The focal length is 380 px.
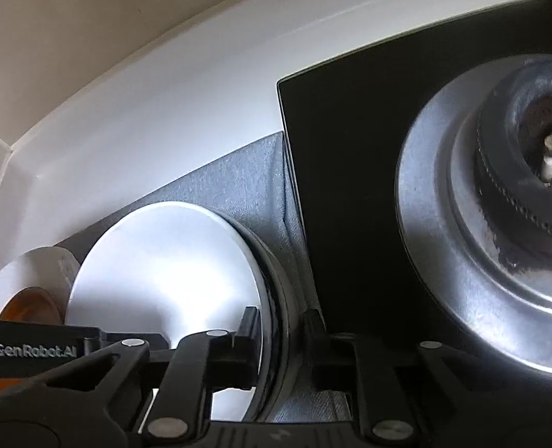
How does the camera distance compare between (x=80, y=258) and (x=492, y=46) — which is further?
(x=80, y=258)

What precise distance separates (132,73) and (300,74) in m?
0.18

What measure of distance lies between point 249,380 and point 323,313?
0.328ft

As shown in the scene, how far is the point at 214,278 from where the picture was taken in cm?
18.5

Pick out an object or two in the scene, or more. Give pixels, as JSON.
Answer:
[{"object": "black glass hob", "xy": [345, 148]}]

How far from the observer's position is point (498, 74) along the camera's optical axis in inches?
8.21

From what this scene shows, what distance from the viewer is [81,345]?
128mm

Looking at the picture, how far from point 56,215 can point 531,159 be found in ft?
1.40

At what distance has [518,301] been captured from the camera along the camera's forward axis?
146mm

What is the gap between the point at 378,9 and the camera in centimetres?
30.3

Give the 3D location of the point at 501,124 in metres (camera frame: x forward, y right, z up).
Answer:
(0.157, 0.108, 0.048)

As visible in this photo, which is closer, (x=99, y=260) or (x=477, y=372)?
(x=477, y=372)

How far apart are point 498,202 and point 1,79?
1.601 feet

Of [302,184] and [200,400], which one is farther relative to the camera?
[302,184]

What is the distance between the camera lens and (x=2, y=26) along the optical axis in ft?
0.94

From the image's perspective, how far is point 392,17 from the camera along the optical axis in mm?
289

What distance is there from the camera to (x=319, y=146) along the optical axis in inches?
9.89

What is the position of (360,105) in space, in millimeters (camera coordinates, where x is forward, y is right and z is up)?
(254, 58, 82)
